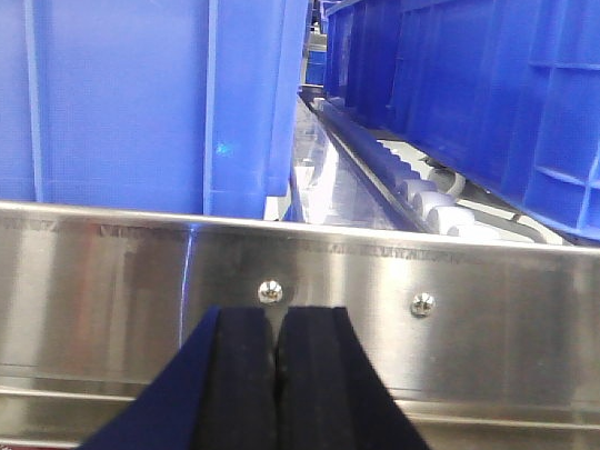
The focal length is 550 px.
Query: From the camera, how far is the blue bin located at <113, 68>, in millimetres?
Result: 210 mm
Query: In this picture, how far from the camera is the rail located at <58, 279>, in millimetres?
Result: 221 mm
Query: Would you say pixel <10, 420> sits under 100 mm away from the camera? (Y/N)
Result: N
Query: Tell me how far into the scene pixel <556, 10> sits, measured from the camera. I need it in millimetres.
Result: 286 mm
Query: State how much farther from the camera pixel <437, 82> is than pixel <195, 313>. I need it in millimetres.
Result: 242 mm
